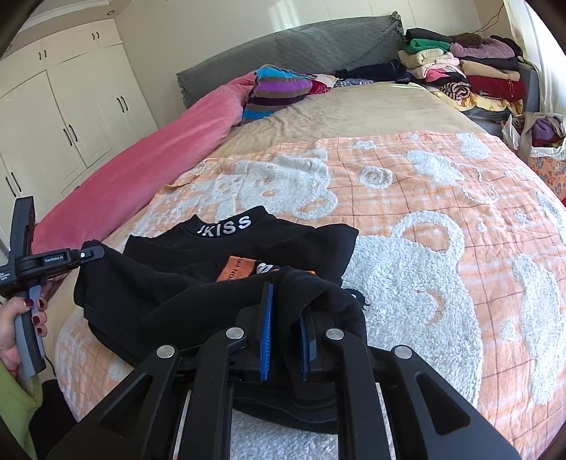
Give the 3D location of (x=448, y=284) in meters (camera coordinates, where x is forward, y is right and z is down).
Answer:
(0.175, 0.166, 0.054)

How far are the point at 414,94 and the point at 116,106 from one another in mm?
2829

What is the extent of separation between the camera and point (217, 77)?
1688 mm

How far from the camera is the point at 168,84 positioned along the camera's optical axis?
6.451 feet

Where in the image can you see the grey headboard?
(304, 42)

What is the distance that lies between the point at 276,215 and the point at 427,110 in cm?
70.8

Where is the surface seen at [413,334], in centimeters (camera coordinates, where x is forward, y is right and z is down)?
(15.5, 11.3, 9.0)

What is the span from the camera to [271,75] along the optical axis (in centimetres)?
89.3

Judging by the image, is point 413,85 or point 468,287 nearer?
point 468,287

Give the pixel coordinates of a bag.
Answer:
[545, 141]

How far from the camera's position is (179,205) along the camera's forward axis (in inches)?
19.63

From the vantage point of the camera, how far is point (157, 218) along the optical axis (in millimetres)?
488

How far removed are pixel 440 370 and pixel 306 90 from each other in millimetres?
1416

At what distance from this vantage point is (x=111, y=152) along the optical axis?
5.978 ft

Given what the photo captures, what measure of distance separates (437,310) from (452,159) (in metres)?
0.34

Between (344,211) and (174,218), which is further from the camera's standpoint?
(174,218)

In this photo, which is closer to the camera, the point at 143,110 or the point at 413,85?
the point at 413,85

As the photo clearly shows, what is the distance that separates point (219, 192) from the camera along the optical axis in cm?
47.1

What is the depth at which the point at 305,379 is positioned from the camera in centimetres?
6.2

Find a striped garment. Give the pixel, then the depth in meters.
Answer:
(279,89), 0.976 meters
